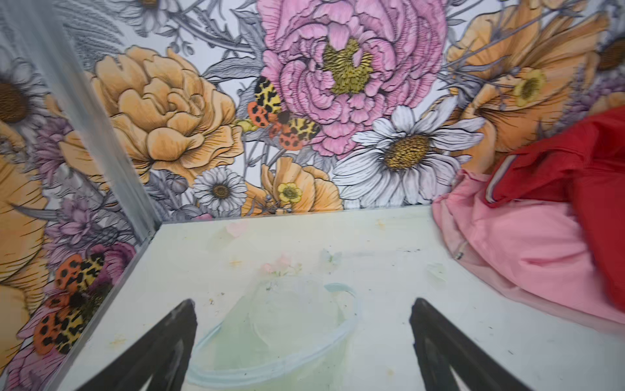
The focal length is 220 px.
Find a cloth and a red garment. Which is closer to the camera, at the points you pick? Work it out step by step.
Cloth: at (519, 245), depth ≈ 35.7 cm
Red garment: at (534, 168), depth ≈ 39.7 cm
Compare the depths: 35.7 < 39.7
Closer to the camera: cloth
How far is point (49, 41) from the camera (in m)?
0.349
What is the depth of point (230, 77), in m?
0.410
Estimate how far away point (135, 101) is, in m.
0.422
